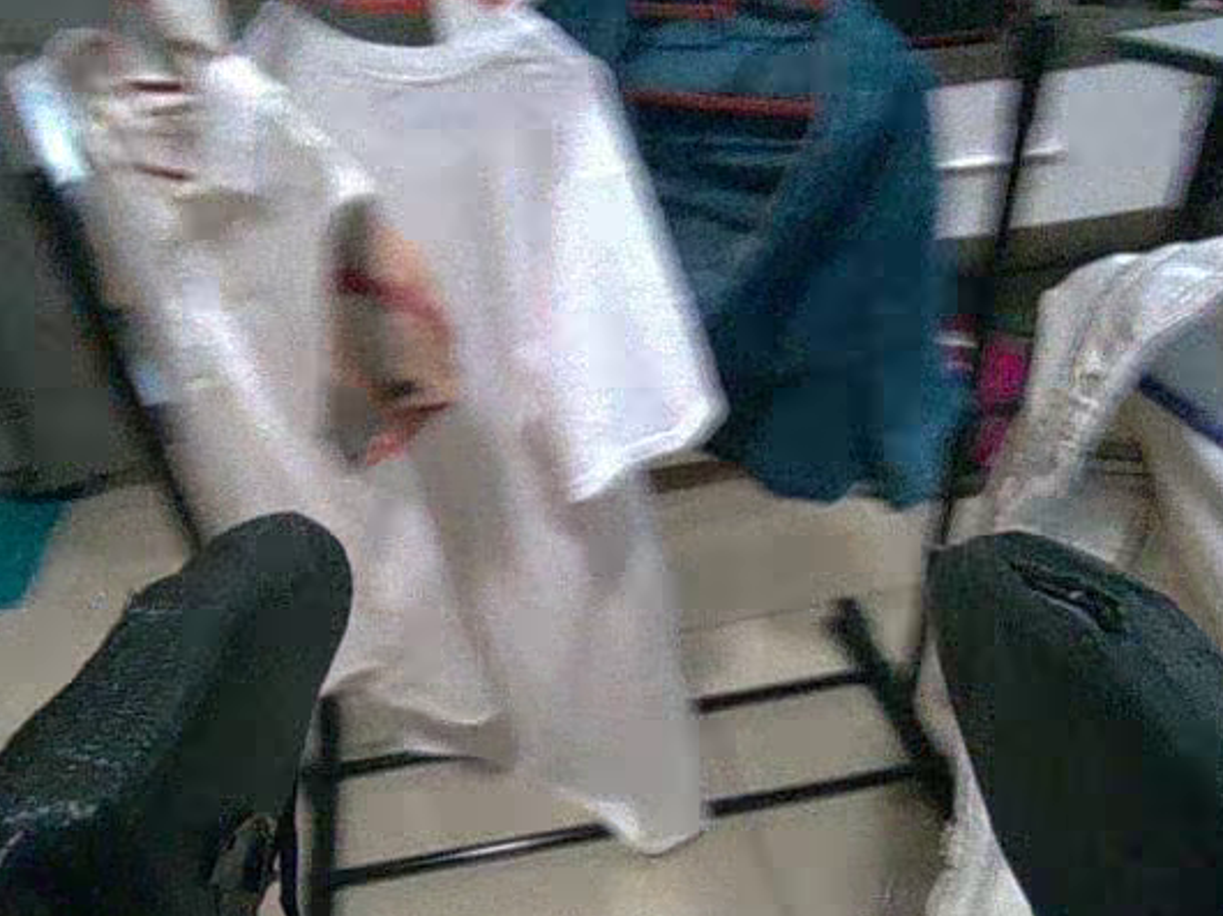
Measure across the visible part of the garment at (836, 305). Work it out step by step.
Actual span ≈ 35.3 cm
Edges: (725, 17), (912, 502)
Span in pixels = √((912 - 725)² + (502 - 17)²) = 520 px
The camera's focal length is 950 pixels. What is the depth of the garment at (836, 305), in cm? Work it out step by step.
Distance from the camera = focal length × actual span / span in pixels = 950 × 35.3 / 520 = 64.5 cm
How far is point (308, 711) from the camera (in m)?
0.095
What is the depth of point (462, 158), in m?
0.570
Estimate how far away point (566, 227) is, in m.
0.558
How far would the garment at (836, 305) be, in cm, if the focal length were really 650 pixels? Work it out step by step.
Distance from the camera = focal length × actual span / span in pixels = 650 × 35.3 / 520 = 44.1 cm
